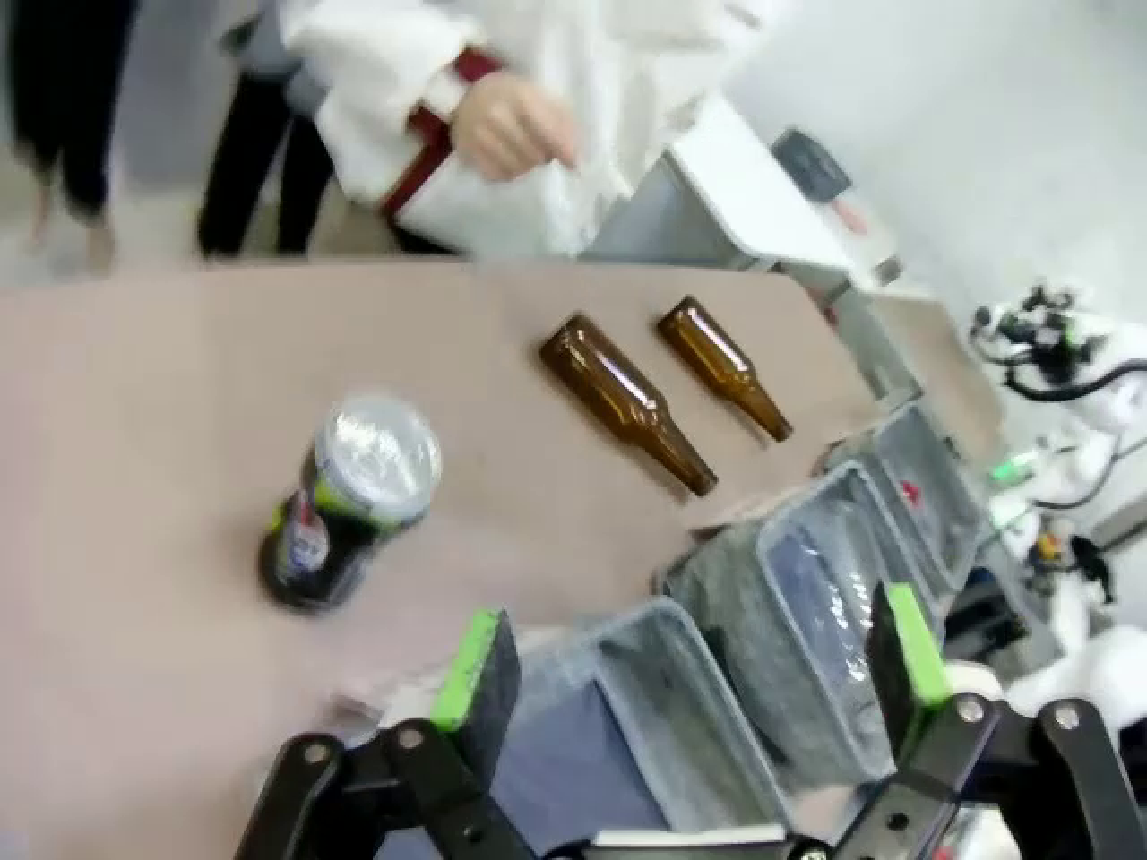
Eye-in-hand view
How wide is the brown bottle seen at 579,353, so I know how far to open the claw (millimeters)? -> 50 millimeters
